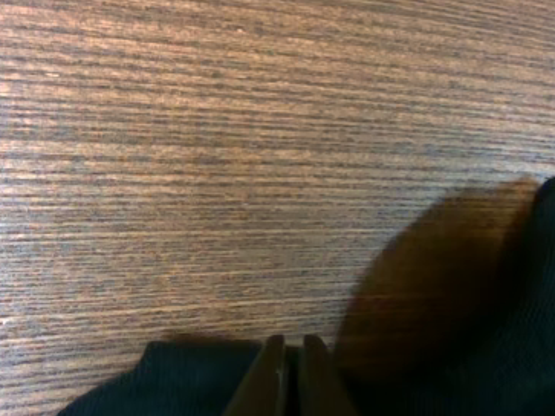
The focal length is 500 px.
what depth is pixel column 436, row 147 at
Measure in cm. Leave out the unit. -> 12.1
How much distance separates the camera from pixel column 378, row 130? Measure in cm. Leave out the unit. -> 11.7
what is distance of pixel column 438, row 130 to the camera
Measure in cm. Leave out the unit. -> 12.1
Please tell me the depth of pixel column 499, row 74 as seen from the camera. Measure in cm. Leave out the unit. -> 12.7
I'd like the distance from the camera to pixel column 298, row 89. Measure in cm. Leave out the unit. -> 11.2
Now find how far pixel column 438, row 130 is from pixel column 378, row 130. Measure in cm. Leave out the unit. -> 1.7
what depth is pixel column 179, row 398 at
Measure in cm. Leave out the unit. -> 10.0
